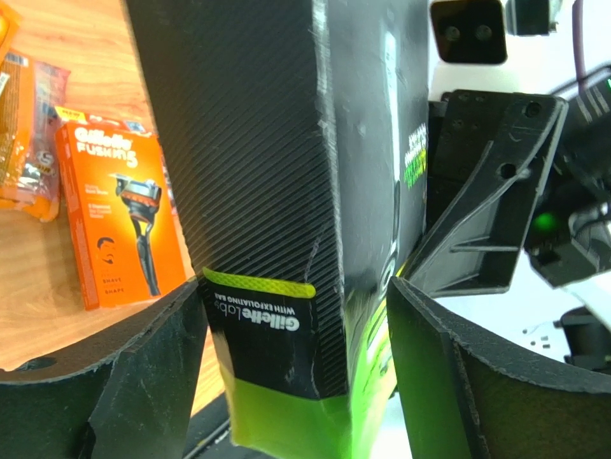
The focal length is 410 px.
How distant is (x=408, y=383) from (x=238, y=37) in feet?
0.332

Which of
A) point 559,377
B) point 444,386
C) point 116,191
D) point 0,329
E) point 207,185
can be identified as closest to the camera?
point 559,377

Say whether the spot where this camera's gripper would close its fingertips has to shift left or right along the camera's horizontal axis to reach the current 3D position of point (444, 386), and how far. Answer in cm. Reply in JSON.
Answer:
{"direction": "right", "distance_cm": 3.2}

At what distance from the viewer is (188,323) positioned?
115mm

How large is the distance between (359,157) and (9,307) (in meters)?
0.350

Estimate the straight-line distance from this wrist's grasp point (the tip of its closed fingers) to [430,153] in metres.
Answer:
0.144

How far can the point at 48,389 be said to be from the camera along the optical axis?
0.053 meters

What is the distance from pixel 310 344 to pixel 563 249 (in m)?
0.252

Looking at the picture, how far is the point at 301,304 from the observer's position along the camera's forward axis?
0.117 meters

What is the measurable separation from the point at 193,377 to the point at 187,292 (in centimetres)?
2.6

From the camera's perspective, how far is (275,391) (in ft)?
0.439

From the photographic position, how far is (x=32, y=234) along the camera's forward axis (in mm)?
367

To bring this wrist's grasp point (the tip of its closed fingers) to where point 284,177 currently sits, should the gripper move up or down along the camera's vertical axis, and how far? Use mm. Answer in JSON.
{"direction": "up", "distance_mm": 34}

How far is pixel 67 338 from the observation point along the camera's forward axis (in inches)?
14.29

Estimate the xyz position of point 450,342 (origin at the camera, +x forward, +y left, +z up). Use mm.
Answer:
(87, -31, -24)

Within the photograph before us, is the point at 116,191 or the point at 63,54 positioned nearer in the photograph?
the point at 116,191

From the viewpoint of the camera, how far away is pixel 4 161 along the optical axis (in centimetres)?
35.0

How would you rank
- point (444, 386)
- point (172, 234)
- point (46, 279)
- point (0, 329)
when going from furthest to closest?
point (172, 234) > point (46, 279) > point (0, 329) > point (444, 386)

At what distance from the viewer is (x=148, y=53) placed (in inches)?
4.06

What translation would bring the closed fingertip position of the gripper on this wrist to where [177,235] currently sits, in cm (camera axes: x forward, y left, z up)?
(31.5, 14.2, 1.4)

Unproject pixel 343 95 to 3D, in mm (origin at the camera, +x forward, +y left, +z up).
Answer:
(103, -9, 33)

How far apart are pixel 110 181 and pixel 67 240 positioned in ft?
0.230

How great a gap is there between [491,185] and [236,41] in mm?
145

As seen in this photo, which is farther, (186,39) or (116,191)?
(116,191)

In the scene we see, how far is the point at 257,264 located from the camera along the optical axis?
117 mm

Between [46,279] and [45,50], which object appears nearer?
[46,279]

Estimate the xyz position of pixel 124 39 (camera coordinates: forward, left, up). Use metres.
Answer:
(0.538, 0.238, 0.250)
